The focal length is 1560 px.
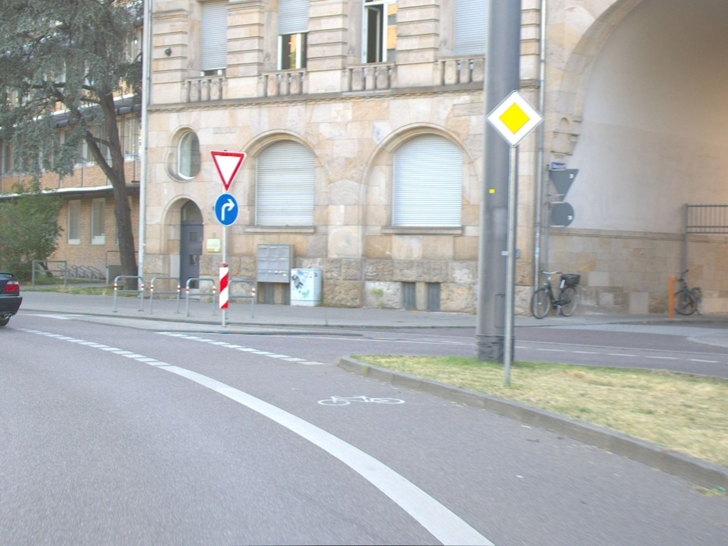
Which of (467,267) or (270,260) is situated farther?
(270,260)

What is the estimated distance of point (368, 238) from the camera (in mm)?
40025

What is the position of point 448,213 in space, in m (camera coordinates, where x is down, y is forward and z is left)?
(-1.48, 38.95, -2.10)

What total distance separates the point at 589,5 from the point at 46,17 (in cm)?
1646

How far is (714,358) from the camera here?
24.5 meters

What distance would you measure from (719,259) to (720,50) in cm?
583

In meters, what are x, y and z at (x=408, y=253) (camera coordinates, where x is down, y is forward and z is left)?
(-0.48, 39.43, -1.12)

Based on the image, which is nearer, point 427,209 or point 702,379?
point 702,379

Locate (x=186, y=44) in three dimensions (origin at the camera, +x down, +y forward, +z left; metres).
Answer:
(-6.44, 44.19, 5.02)

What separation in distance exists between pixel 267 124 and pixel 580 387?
1037 inches

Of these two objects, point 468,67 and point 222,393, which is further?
point 468,67

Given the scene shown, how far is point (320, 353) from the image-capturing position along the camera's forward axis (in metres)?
22.6

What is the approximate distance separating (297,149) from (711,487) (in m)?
33.0

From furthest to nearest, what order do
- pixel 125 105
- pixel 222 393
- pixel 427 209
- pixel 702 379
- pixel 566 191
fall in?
pixel 125 105 → pixel 427 209 → pixel 566 191 → pixel 702 379 → pixel 222 393

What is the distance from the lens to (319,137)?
41069mm

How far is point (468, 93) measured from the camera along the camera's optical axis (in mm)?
38057

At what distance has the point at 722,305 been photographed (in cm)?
4315

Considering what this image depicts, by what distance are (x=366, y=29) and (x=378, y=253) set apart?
19.0 feet

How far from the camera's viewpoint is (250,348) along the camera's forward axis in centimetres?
2350

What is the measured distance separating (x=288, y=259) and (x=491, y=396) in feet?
89.0

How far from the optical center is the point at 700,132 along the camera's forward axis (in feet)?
138

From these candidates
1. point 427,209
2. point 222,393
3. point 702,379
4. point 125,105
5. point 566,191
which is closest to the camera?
point 222,393

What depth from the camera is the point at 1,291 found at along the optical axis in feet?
91.1
